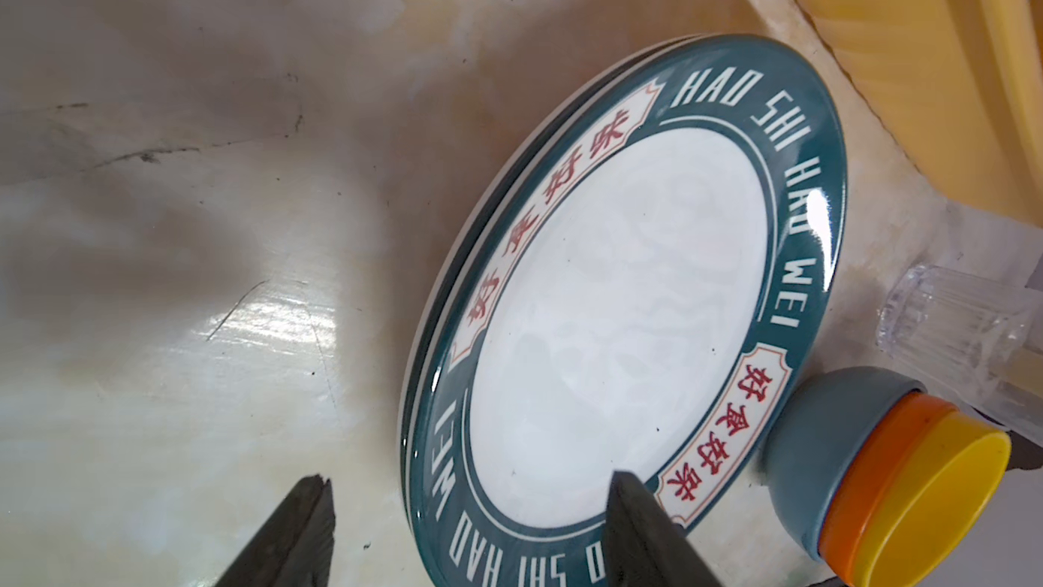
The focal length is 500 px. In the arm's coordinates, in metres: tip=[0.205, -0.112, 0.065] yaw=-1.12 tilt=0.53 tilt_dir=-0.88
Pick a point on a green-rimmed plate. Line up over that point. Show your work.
Green-rimmed plate: at (622, 328)
Where the gripper would land: (352, 348)
Gap right in the picture ≈ 0.095 m
Gap up in the picture ≈ -0.016 m (as if seen from straight overhead; perspective puts the point's pixel above the landing spot)
Picture right, in the arm's axes = (cos(yaw), sin(yaw)) = (cos(-1.12), sin(-1.12)) = (0.436, -0.900)
Picture up, in the arm's axes = (-sin(yaw), cos(yaw)) = (0.900, 0.436)
Move = gap right × picture right + gap up × picture up = 0.095 × (0.436, -0.900) + (-0.016) × (0.900, 0.436) = (0.027, -0.092) m
New position = tip + move = (0.205, -0.112) + (0.027, -0.092) = (0.232, -0.204) m
Distance to move = √(0.027² + (-0.092)²) = 0.096 m
Lined up to begin with (within 0.02 m)? 0.096 ≥ 0.02, so no
